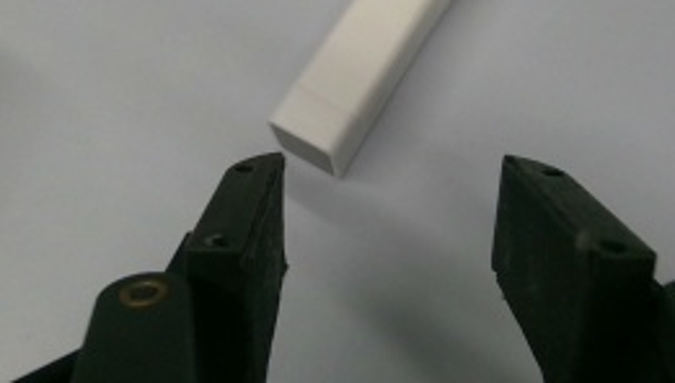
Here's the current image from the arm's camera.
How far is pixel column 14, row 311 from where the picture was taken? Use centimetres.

About 14.6 centimetres.

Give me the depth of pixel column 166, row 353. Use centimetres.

About 5.9 centimetres.

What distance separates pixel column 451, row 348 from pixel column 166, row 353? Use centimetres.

About 9.1 centimetres.

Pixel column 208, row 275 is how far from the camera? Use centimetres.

About 7.2 centimetres.

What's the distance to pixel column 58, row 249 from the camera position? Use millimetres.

About 150 millimetres.

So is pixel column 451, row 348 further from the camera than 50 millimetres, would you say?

Yes.

